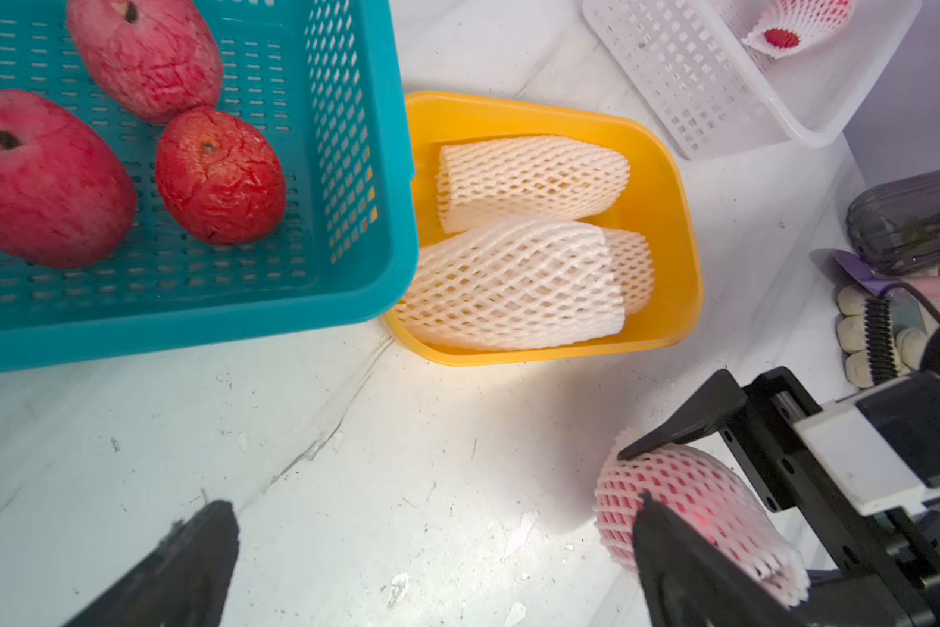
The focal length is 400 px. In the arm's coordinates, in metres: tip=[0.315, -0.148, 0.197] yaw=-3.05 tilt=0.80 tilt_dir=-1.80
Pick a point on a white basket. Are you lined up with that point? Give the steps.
White basket: pixel (734, 100)
Where the gripper would land, going straight down: (356, 458)
Gap right in the picture ≈ 0.276 m
Gap up in the picture ≈ 0.253 m
Picture right, in the arm's axes = (cos(yaw), sin(yaw)) = (cos(-3.05), sin(-3.05)) = (-0.996, -0.091)
Picture up, in the arm's axes = (-sin(yaw), cos(yaw)) = (0.091, -0.996)
Move = gap right * picture right + gap up * picture up = 0.276 * (-0.996, -0.091) + 0.253 * (0.091, -0.996) = (-0.252, -0.277) m
Target = tip + move = (0.315, -0.148) + (-0.252, -0.277) = (0.063, -0.425) m
Distance to move = sqrt((-0.252)^2 + (-0.277)^2) = 0.374 m
Lined up (within 0.02 m)? 0.374 >= 0.02, so no
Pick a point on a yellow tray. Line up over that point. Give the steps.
Yellow tray: pixel (445, 117)
Where the gripper would land, going straight down: (356, 458)
Gap right in the picture ≈ 0.041 m
Gap up in the picture ≈ 0.206 m
Picture right, in the arm's axes = (cos(yaw), sin(yaw)) = (cos(-3.05), sin(-3.05)) = (-0.996, -0.091)
Picture up, in the arm's axes = (-sin(yaw), cos(yaw)) = (0.091, -0.996)
Move = gap right * picture right + gap up * picture up = 0.041 * (-0.996, -0.091) + 0.206 * (0.091, -0.996) = (-0.022, -0.209) m
Target = tip + move = (0.315, -0.148) + (-0.022, -0.209) = (0.293, -0.357) m
Distance to move = sqrt((-0.022)^2 + (-0.209)^2) = 0.210 m
Lined up already (within 0.02 m)? 0.210 >= 0.02, so no
